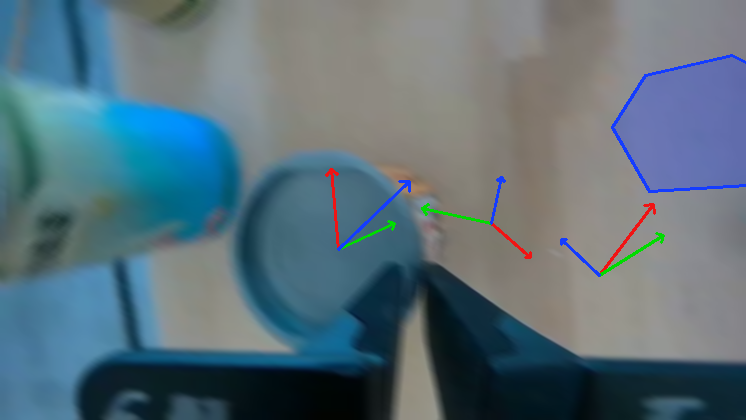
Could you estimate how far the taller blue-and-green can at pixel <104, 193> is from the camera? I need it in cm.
12.2
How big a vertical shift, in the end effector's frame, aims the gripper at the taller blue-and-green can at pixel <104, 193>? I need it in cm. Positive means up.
2.0
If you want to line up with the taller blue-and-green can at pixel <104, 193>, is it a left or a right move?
left
